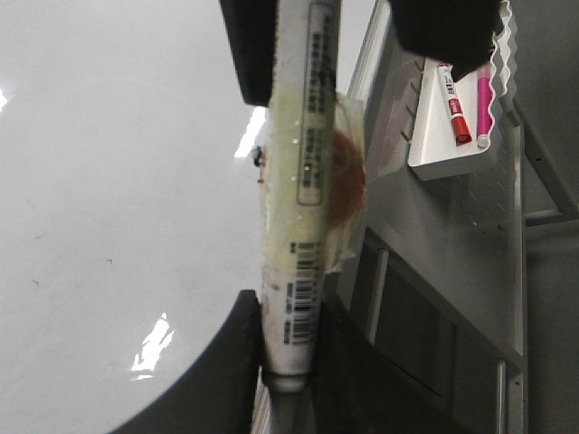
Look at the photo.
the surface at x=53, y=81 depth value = 30.1 cm
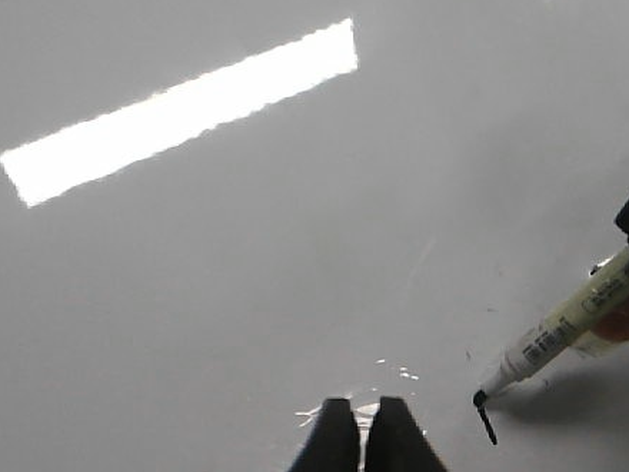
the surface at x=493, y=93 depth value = 37.6 cm
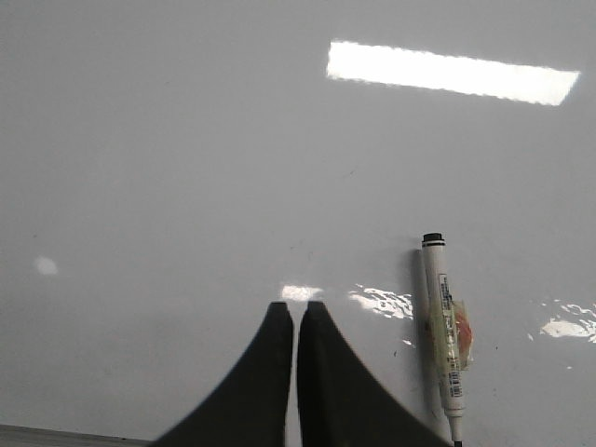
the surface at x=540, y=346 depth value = 32.7 cm
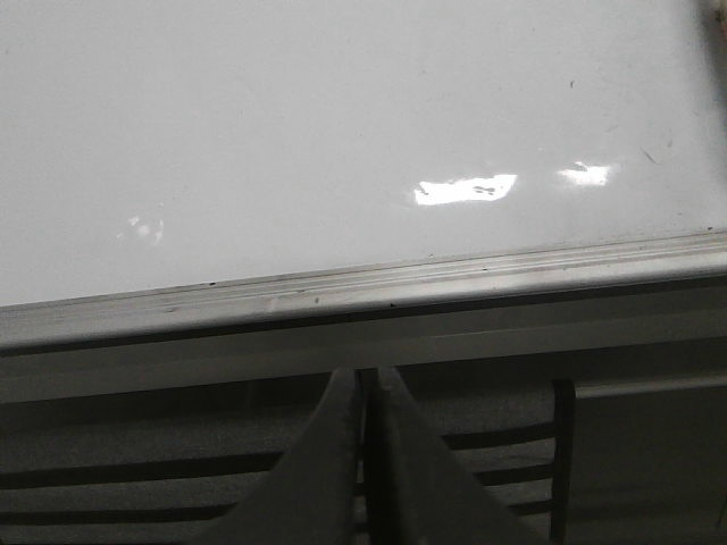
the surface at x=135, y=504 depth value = 37.9 cm
